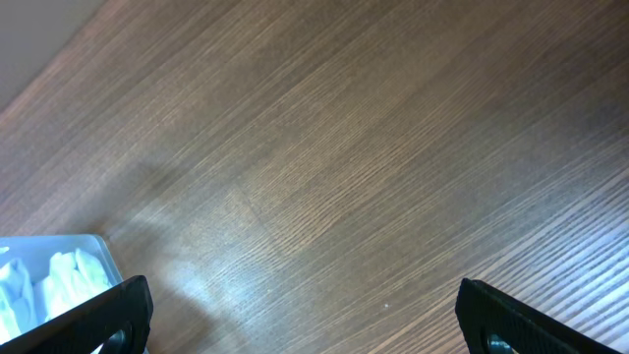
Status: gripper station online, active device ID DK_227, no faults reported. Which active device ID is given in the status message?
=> The active device ID given is DK_227.
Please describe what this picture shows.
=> The picture shows a brown wood-grain surface seen from above, with a pale container holding white cloth-like material at the lower left, a grey area in the upper left corner, and two black gripper fingers at the bottom edge.
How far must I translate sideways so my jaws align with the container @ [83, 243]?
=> left 25.9 cm
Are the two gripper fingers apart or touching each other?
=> The two gripper fingers are apart.
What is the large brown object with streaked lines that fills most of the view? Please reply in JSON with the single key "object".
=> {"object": "wood-grain surface"}
